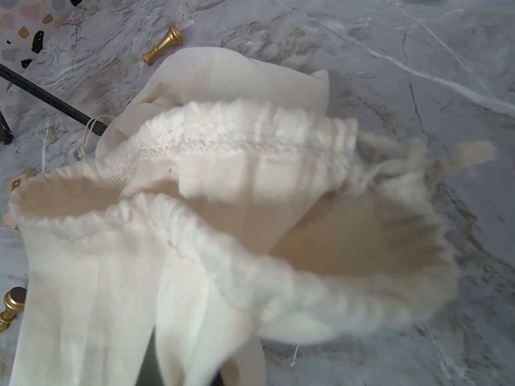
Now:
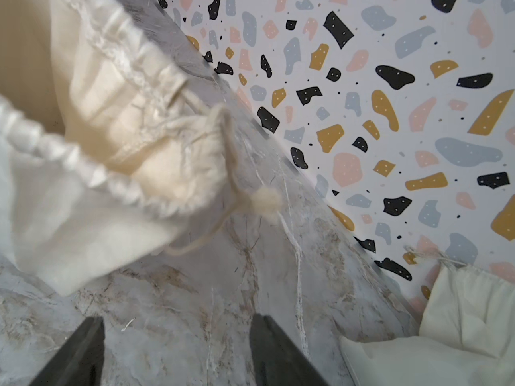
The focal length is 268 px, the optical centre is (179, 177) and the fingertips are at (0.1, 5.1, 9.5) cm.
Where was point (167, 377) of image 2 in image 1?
out of view
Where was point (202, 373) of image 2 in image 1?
out of view
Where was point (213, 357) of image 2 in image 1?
[450, 357]
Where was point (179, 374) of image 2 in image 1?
out of view
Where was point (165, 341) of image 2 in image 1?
[358, 358]
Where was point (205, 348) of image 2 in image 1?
[429, 347]
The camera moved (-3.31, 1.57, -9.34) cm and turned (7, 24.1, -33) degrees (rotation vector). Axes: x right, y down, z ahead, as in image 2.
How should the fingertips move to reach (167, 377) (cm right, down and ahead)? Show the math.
Match in image 1: out of view, so can't triangulate
Depth by eye ≈ 29.2 cm
Right of the camera ≈ -1.3 cm
Down from the camera ≈ 20.4 cm
Offset = (right, down, depth) - fingertips = (-1.3, 20.4, 29.2) - (0.1, 5.1, 9.5) = (-1.4, 15.3, 19.7) cm
Between the fingers? no
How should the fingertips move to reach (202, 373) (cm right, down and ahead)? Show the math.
Match in image 1: out of view, so can't triangulate
Depth by eye ≈ 30.5 cm
Right of the camera ≈ 2.6 cm
Down from the camera ≈ 20.8 cm
Offset = (right, down, depth) - fingertips = (2.6, 20.8, 30.5) - (0.1, 5.1, 9.5) = (2.5, 15.7, 21.0) cm
Between the fingers? no
